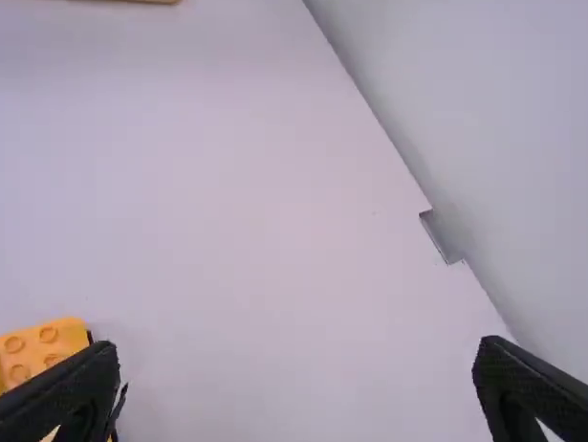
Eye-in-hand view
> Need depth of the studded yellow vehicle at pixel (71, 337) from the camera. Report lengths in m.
0.214
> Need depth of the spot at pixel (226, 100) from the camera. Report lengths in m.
0.397
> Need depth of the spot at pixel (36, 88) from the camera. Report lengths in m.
0.318
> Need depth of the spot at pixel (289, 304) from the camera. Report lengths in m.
0.310
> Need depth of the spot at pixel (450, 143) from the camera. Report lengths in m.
0.431
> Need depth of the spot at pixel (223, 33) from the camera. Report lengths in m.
0.450
